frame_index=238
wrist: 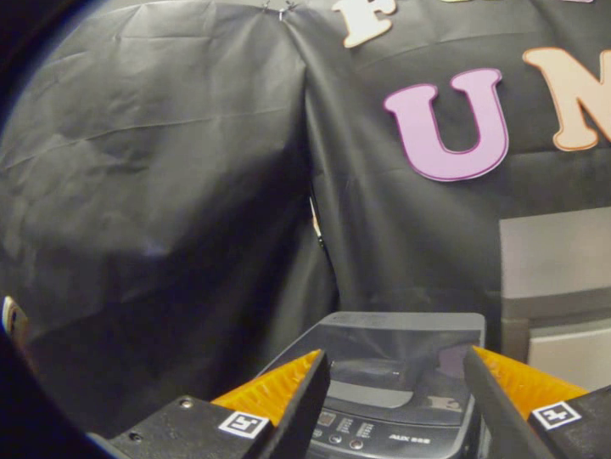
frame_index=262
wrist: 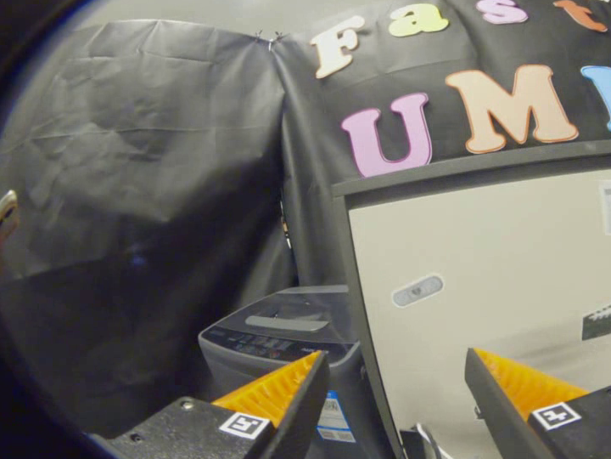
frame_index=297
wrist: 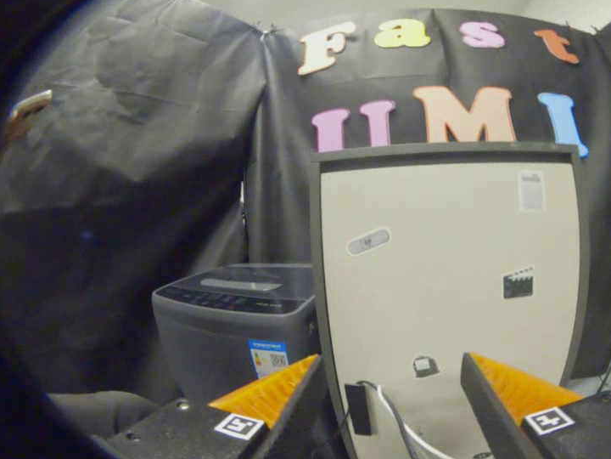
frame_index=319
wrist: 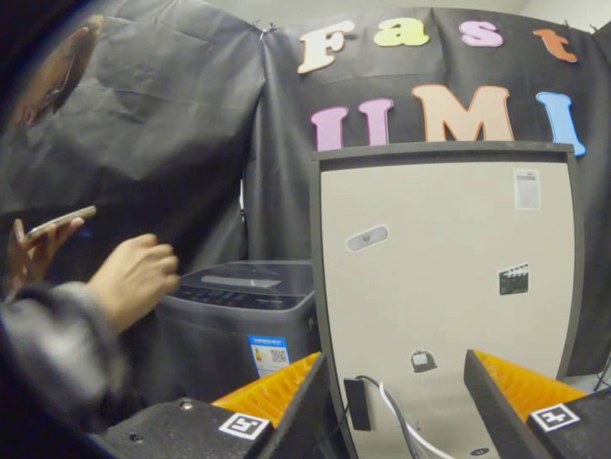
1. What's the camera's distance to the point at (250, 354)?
40.8 centimeters.
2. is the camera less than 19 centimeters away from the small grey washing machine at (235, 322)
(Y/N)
N.
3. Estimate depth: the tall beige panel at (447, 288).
31.7 centimeters.
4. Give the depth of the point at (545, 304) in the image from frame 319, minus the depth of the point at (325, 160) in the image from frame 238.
-16.7 centimeters.
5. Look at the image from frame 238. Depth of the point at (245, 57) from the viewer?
45.0 centimeters.
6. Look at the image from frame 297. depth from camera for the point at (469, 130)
55.6 centimeters.
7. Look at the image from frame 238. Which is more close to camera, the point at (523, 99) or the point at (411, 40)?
The point at (523, 99).
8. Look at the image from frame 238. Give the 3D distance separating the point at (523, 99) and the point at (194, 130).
46.3 centimeters.
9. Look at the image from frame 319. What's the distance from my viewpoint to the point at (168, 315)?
48.1 centimeters.
